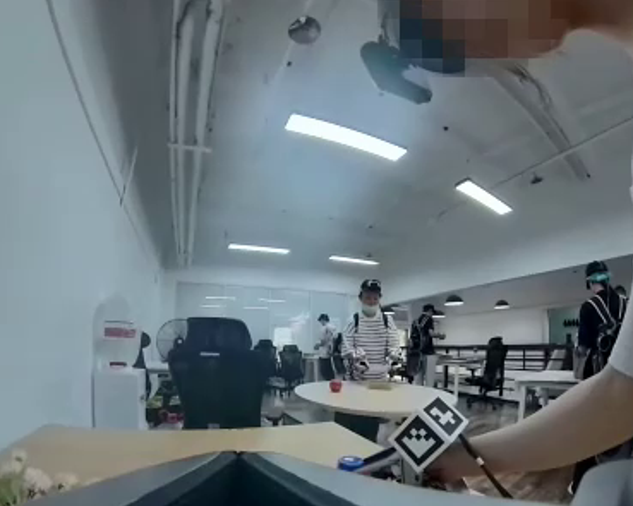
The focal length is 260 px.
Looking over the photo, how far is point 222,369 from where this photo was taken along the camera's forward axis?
40.48 inches

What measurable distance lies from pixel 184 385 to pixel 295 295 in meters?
4.899

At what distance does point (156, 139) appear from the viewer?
268.4cm

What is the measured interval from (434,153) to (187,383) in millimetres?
4277

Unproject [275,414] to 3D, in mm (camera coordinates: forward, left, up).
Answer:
(1261, 196, -902)

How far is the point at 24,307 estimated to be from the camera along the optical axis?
1.662 feet

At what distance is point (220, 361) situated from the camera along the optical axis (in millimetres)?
1030

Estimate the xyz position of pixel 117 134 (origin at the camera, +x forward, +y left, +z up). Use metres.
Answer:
(1.529, 1.342, 0.961)

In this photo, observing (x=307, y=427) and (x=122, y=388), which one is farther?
(x=122, y=388)

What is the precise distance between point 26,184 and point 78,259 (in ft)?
1.852

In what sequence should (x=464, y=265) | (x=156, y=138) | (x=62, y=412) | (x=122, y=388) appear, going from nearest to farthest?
1. (x=62, y=412)
2. (x=122, y=388)
3. (x=156, y=138)
4. (x=464, y=265)

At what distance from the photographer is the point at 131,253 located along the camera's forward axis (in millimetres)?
2116

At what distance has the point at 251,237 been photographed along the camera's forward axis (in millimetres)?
5666

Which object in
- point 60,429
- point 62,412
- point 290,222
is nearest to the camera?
point 60,429

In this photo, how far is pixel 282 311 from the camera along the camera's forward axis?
567.4 centimetres

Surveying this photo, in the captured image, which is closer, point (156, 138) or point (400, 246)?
point (156, 138)

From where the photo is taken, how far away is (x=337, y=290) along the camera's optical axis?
622.1cm

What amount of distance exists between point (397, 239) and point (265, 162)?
12.142 feet

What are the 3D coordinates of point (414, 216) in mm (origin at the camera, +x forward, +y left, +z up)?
(5746, -2064, 796)

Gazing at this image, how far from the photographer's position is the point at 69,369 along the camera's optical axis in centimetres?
76.1

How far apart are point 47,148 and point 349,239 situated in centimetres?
599.7

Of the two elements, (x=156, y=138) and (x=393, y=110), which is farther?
(x=393, y=110)

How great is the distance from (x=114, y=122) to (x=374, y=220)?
5206mm
